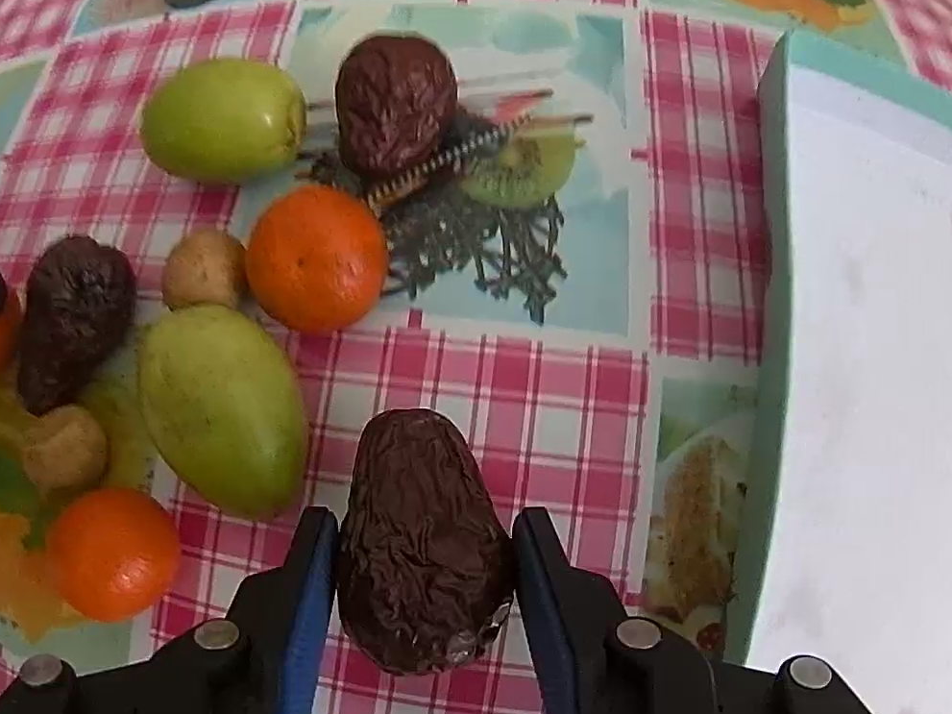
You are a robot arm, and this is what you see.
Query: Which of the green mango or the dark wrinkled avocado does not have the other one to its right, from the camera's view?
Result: The dark wrinkled avocado.
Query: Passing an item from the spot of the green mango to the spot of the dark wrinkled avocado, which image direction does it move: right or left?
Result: Right.
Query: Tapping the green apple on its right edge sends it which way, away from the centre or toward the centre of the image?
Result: Away from the centre.
